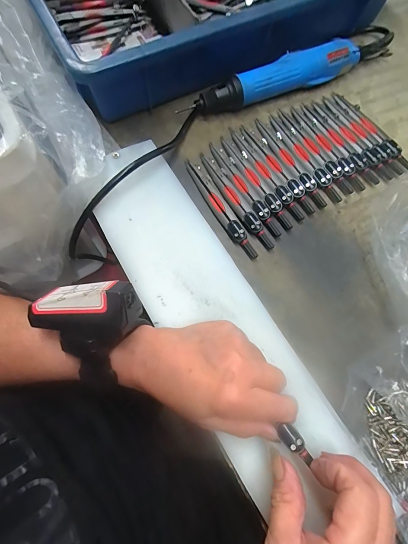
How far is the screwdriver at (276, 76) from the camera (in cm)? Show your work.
Edges: (193, 103), (360, 52)
Actual size across the line of sight ≈ 20.2 cm
Size in the image = √((360 - 193)² + (103 - 52)²) = 175 px
Focal length ≈ 300 px
Distance from the camera = focal length · actual size / size in the image = 300 · 20.2 / 175 = 34.6 cm
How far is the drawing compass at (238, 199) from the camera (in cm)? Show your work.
Edges: (200, 155), (277, 233)
Actual size across the line of sight ≈ 11.3 cm
Size in the image = √((277 - 200)² + (233 - 155)²) = 110 px
Distance from the camera = focal length · actual size / size in the image = 300 · 11.3 / 110 = 30.8 cm
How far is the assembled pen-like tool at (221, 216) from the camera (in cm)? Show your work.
Edges: (186, 161), (255, 258)
Actual size across the line of sight ≈ 12.2 cm
Size in the image = √((255 - 186)² + (258 - 161)²) = 119 px
Distance from the camera = focal length · actual size / size in the image = 300 · 12.2 / 119 = 30.8 cm
